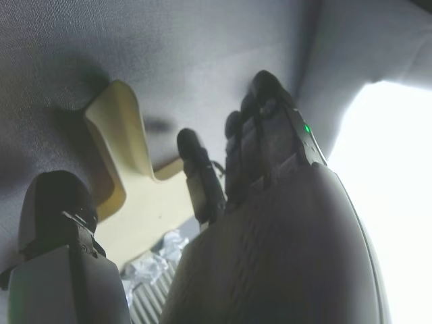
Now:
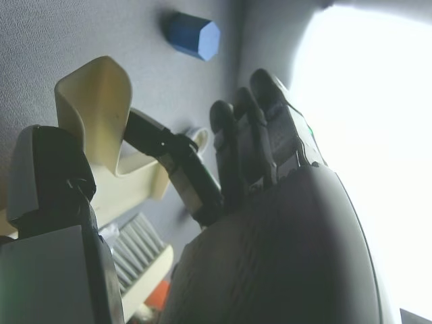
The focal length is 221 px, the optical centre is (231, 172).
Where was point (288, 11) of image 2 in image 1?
[342, 80]
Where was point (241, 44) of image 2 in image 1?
[297, 99]
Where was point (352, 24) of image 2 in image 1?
[397, 95]
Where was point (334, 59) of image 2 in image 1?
[380, 119]
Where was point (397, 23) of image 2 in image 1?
out of view
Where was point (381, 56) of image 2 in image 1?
[422, 121]
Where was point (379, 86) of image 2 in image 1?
[419, 144]
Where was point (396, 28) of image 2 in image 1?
out of view
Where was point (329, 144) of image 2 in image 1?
[371, 188]
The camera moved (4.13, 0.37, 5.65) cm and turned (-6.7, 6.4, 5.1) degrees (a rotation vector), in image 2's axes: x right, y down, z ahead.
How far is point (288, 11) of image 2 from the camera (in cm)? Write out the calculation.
Match in image 1: (342, 80)
Lens distortion: small
With the camera's turn undone = (342, 80) rotated by (6.7, -6.4, -5.1) degrees = (308, 45)
Disparity in y = 45 - 11 = 34 px
Pixels from centre = 45 - 172 = -127 px
Depth = (focal length * move down - pixels from centre * move ahead) / disparity = (221 * 0.37 - (-127) * 5.65) / 34 = (81.77 - (-717.55)) / 34 = 799.32 / 34 = 23.5 cm
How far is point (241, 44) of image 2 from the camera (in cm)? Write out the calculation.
Match in image 1: (297, 99)
Lens distortion: small
With the camera's turn undone = (297, 99) rotated by (6.7, -6.4, -5.1) degrees = (265, 67)
Disparity in x = 265 - 241 = 24 px
Pixels from centre = 265 - 231 = 34 px
Depth = (focal length * move right - pixels from centre * move ahead) / disparity = (221 * 4.13 - 34 * 5.65) / 24 = (912.73 - 192.1) / 24 = 720.63 / 24 = 30.0 cm
